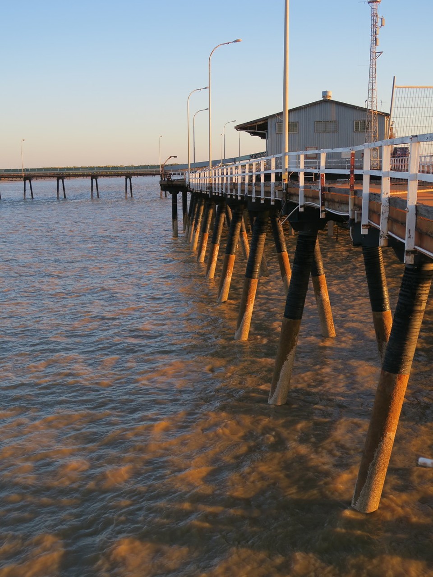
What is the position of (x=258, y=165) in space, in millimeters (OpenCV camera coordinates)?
(2493, -7266, 33750)

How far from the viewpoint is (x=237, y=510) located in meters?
6.85

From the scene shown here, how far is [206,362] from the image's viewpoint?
12.1 metres

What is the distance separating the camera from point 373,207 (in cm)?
665

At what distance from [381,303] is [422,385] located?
1.68 meters

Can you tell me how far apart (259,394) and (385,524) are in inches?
158

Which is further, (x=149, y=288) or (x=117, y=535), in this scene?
(x=149, y=288)

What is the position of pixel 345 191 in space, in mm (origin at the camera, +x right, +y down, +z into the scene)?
(1859, -1403, 8242)

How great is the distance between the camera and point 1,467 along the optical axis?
8.14 meters

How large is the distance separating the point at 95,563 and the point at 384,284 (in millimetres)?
6697

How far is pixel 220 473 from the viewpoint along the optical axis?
25.1 ft

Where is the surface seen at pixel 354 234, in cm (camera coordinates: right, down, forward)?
(177, -70, 733)

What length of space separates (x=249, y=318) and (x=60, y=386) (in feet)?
15.2

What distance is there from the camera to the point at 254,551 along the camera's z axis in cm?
614

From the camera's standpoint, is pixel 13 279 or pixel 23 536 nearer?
pixel 23 536

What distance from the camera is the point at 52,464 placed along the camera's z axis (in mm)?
8141

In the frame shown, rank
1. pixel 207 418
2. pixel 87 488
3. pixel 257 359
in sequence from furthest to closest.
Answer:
1. pixel 257 359
2. pixel 207 418
3. pixel 87 488

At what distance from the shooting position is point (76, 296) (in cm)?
1953

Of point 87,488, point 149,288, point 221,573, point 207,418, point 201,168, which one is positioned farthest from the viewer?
point 201,168

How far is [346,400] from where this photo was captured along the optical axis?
9836mm

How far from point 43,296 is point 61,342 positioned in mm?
6209

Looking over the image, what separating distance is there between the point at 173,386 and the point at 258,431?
2.56m

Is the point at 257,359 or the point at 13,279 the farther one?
the point at 13,279
